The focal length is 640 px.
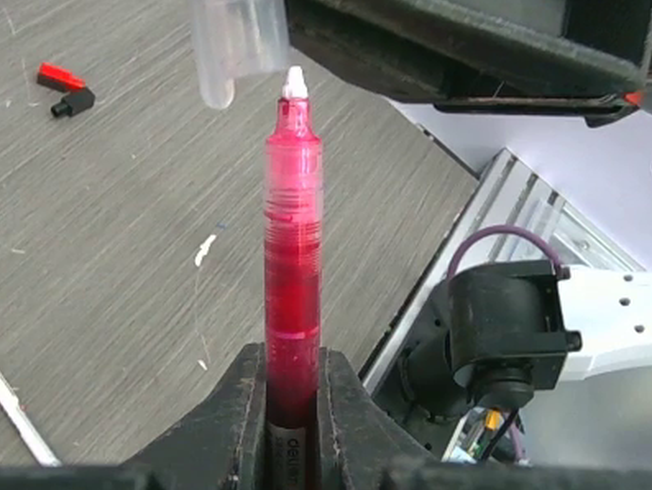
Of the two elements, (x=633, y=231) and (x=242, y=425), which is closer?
(x=242, y=425)

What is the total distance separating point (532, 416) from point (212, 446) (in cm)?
51.8

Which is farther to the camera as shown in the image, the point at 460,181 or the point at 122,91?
the point at 460,181

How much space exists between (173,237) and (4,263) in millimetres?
119

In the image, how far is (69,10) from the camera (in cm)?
53.9

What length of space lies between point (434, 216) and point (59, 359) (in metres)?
0.36

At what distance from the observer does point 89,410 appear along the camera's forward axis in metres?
0.39

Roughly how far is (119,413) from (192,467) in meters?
0.35

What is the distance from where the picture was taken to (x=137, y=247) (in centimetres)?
46.1

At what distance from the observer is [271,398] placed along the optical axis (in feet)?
0.38

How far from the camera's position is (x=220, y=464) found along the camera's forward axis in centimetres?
8.0

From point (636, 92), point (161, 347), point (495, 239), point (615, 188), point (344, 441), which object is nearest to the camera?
point (344, 441)

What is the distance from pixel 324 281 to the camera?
52.3 centimetres

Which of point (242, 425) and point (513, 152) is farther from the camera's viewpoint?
point (513, 152)

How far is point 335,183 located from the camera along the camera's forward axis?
582 millimetres

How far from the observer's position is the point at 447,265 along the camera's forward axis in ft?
1.95

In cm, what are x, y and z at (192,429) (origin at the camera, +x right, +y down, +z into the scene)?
(-2.0, 2.7, 9.3)

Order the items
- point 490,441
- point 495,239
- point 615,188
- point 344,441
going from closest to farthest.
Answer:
point 344,441 < point 490,441 < point 495,239 < point 615,188

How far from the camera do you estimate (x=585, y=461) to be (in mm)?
556

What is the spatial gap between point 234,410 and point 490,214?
1.917 feet

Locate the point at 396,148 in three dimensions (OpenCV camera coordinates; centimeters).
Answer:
(6.8, -9.3, 64.1)

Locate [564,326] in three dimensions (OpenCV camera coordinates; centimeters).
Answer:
(14.3, 4.9, 39.1)

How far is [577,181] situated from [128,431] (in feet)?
1.75
